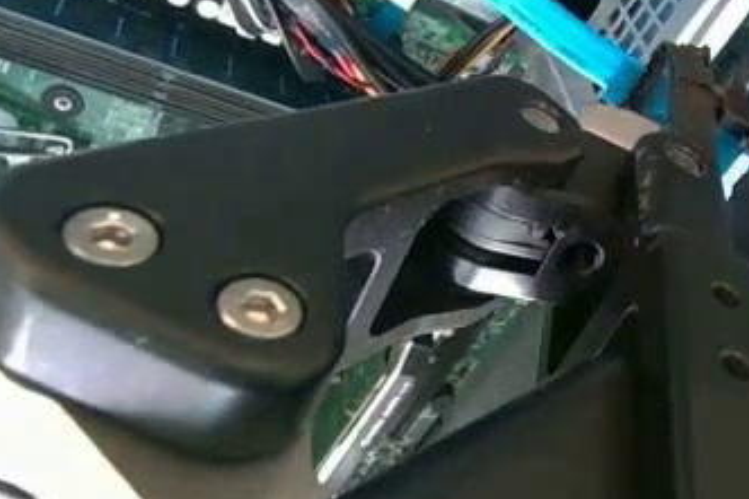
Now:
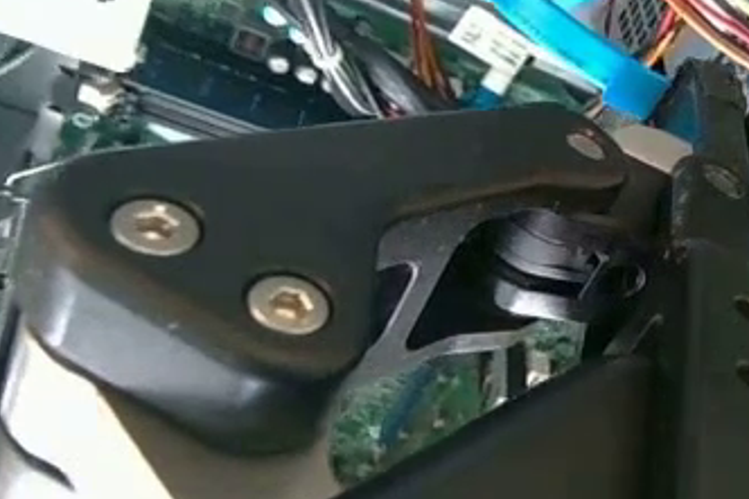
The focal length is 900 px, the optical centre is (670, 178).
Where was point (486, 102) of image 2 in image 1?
[393, 27]
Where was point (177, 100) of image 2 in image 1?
[24, 19]
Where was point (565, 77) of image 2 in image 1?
[460, 4]
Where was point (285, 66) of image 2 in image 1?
out of view
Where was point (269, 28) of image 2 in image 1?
out of view
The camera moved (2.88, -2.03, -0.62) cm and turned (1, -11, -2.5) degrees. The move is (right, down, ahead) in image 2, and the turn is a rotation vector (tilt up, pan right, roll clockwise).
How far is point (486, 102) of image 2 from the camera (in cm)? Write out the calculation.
Same point in image 1: (393, 27)
Lens distortion: small
Corrected for the turn = (393, 27) rotated by (-1, 11, 2.5) degrees = (580, 41)
Parallax in x = 580 - 486 = 94 px
Pixels from centre = 580 - 670 = -90 px
Depth = (focal length × move right - pixels from centre × move ahead) / parallax = (900 × 2.88 - (-90) × (-0.62)) / 94 = (2592 - 55.8) / 94 = 2536.2 / 94 = 27.0 cm
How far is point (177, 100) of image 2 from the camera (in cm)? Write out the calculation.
Same point in image 1: (24, 19)
Lens distortion: too large to triangulate
Depth ≈ 27.3 cm
